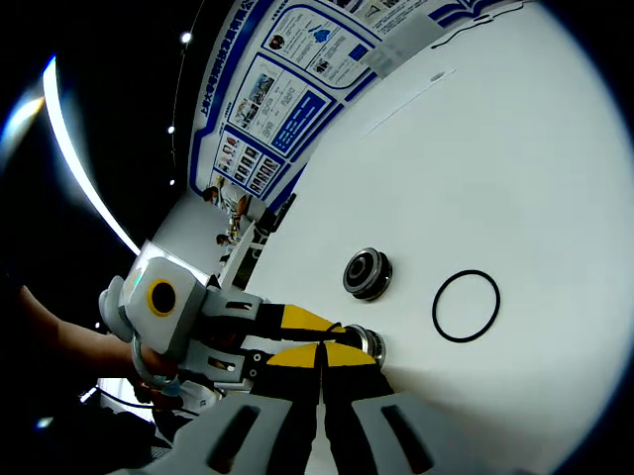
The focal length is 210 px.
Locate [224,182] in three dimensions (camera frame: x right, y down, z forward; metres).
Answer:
(-1.872, -1.199, 3.633)

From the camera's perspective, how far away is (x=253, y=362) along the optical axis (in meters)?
0.12

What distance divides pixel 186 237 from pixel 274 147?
2.96 metres

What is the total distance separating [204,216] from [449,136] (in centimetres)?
499.6

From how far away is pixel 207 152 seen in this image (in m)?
3.02

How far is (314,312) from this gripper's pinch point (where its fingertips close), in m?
0.10

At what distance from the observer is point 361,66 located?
1.44 meters

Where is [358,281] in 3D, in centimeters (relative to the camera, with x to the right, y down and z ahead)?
(2.9, 2.9, 16.2)

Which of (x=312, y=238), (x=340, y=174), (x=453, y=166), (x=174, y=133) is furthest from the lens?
(x=174, y=133)

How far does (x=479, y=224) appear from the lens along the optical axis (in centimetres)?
10.9

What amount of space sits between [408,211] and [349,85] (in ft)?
7.13

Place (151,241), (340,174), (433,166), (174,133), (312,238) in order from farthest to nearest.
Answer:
1. (151,241)
2. (174,133)
3. (340,174)
4. (312,238)
5. (433,166)

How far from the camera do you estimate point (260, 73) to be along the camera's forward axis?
66.29 inches

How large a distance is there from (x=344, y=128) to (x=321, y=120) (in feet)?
5.66

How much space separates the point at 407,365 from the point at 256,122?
2926mm

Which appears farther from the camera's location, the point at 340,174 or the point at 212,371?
the point at 340,174

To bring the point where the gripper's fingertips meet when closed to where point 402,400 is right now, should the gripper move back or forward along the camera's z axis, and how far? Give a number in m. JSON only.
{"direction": "back", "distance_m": 0.073}

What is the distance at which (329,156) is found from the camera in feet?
2.02

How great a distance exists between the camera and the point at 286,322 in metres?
0.14

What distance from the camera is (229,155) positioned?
9.781ft

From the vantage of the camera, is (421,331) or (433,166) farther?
(433,166)

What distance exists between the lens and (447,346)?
9.1cm

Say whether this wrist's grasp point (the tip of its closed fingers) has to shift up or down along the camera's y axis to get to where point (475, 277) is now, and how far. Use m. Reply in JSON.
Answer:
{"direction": "up", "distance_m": 0.042}

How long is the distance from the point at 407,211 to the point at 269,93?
2.53 metres

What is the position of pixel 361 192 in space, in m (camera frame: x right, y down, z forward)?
(0.057, -0.074, 0.290)

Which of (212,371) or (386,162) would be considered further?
(386,162)

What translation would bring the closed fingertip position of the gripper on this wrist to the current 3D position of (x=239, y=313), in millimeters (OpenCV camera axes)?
(-69, -7, 26)
